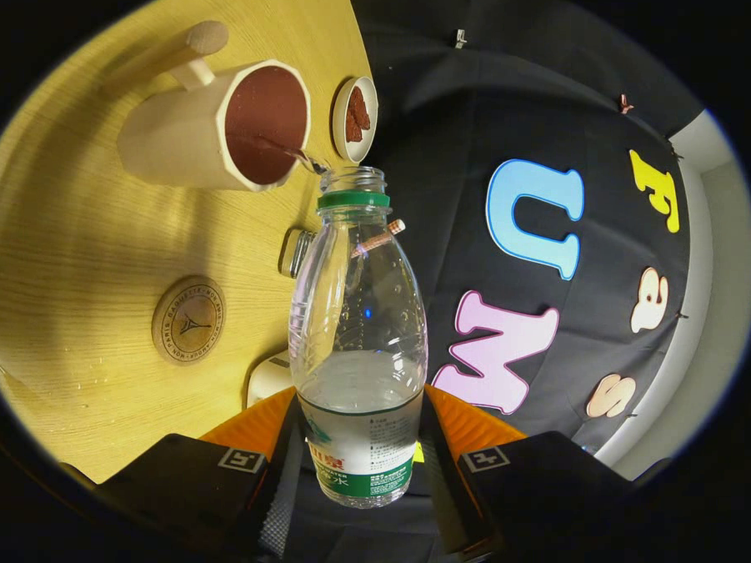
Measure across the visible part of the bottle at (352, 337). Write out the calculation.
Physical size ≈ 5.6 cm
Edges: (289, 337), (426, 337)
Apparent size = 426 − 289 = 137 px
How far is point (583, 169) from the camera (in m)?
0.553
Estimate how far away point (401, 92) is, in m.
0.657
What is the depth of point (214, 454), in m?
0.060
